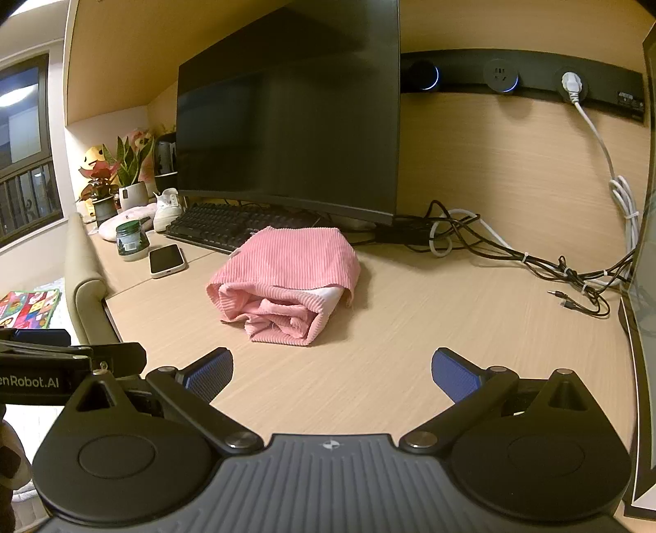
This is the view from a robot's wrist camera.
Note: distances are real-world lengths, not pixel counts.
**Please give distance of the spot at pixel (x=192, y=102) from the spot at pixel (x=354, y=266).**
65.4 centimeters

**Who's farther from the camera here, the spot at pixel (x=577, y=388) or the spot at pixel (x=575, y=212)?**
the spot at pixel (x=575, y=212)

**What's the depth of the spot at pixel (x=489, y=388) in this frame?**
7.8 centimeters

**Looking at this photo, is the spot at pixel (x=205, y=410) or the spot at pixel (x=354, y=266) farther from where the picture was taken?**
the spot at pixel (x=354, y=266)

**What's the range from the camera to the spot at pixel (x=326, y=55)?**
40.1 centimeters

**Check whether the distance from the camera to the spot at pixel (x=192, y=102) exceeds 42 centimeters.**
yes

